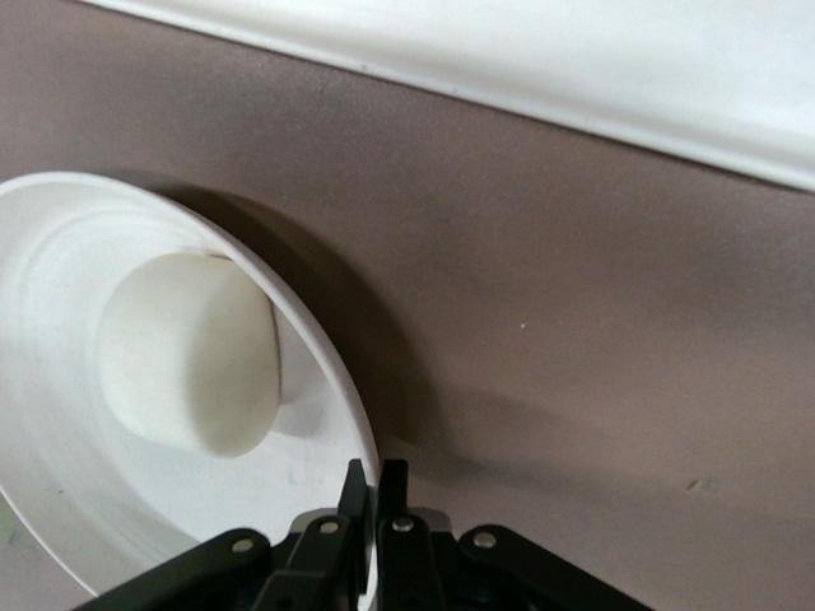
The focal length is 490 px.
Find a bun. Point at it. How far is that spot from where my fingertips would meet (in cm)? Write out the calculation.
Where the fingertips would meet: at (378, 486), depth: about 16.4 cm
Bun: at (189, 353), depth: about 13.9 cm
Ahead = object depth - fingertip depth = 13.9 - 16.4 = -2.5 cm
Right of the fingertips: about -5.2 cm
Down from the fingertips: about -4.7 cm
Straight-line distance = sqrt(ahead^2 + right^2 + down^2) = sqrt((-2.5)^2 + (-5.2)^2 + (-4.7)^2) = 7.4 cm
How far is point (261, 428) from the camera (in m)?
0.163
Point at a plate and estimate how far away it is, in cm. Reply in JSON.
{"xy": [51, 255], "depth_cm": 18.2}
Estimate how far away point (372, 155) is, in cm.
13.8
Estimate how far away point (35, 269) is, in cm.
18.7
